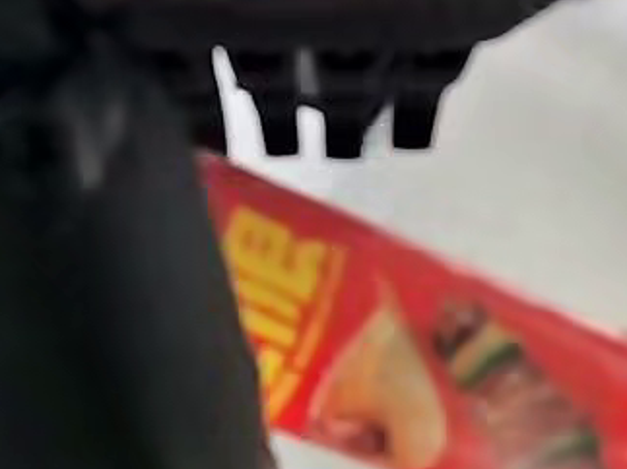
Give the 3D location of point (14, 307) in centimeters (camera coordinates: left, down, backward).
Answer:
(2.9, 0.7, -5.9)

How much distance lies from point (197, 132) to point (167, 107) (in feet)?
0.153

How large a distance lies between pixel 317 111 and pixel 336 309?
0.062 m

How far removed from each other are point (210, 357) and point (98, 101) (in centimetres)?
3.5

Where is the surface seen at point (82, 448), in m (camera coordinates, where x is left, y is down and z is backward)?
(0.025, 0.023, -0.066)

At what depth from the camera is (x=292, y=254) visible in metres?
0.147

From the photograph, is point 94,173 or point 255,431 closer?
point 94,173

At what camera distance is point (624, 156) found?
0.262 m

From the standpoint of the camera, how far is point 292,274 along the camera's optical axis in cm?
14.6

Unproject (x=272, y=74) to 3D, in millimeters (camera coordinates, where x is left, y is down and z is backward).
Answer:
(6, -25, -89)

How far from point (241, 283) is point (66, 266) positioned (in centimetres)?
8.6

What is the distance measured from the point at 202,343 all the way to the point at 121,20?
0.130 feet

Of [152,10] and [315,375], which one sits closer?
[152,10]

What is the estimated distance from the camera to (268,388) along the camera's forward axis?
149 mm

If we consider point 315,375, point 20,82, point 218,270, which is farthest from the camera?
point 315,375

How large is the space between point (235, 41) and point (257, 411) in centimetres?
5.3

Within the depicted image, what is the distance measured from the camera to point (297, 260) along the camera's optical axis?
0.147 meters

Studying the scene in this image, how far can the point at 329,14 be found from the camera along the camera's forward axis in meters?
0.063

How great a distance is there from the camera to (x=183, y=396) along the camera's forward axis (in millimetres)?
72

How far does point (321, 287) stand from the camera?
0.482 ft

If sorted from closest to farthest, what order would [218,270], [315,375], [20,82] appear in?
[20,82] < [218,270] < [315,375]

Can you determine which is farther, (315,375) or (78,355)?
(315,375)

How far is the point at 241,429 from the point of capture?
0.273 feet
